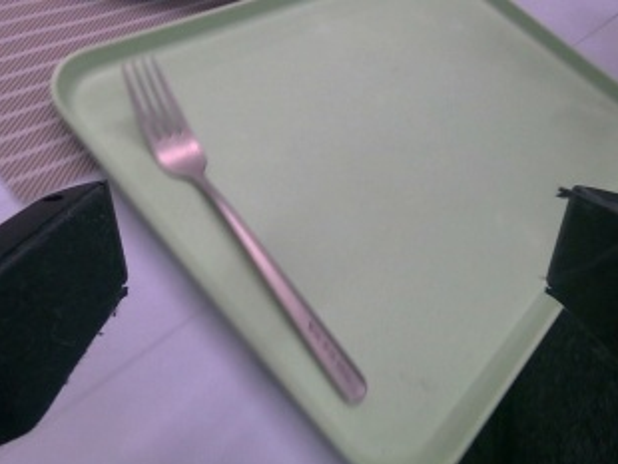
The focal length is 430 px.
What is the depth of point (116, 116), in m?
0.225
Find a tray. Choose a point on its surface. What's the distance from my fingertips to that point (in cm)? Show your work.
Where the fingertips would meet: pixel (326, 220), depth ≈ 10.8 cm
Tray: pixel (399, 120), depth ≈ 28.1 cm
Ahead = object depth - fingertip depth = 28.1 - 10.8 = 17.3 cm
Right of the fingertips ≈ 5.5 cm
Down from the fingertips ≈ -7.3 cm
Distance = √(ahead² + right² + down²) = √(17.3² + 5.5² + (-7.3)²) = 19.6 cm
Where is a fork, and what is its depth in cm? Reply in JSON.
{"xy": [164, 126], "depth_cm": 23.0}
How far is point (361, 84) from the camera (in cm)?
29.0
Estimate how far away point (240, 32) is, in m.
0.283
